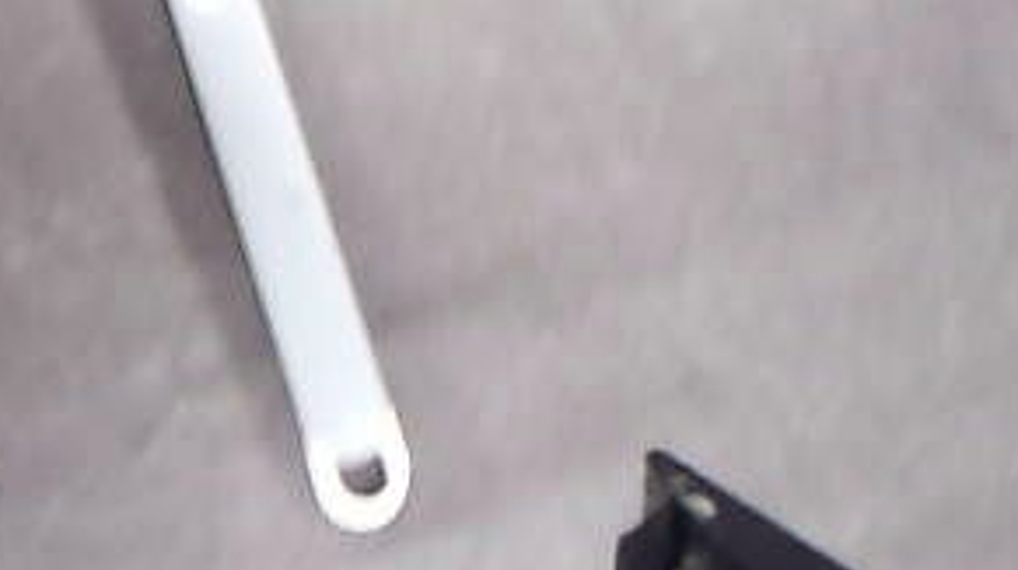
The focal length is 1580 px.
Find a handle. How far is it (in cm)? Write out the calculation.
Pixel: (348, 424)
Edges: (222, 174), (305, 149)
Span in the image = √((305 − 222)² + (174 − 149)²) = 87 px
Real span ≈ 1.9 cm
Distance from the camera = focal length × real span / span in the image = 1580 × 1.9 / 87 = 34.5 cm
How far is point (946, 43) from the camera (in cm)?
37.8
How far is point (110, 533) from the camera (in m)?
0.320
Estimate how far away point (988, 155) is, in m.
0.368
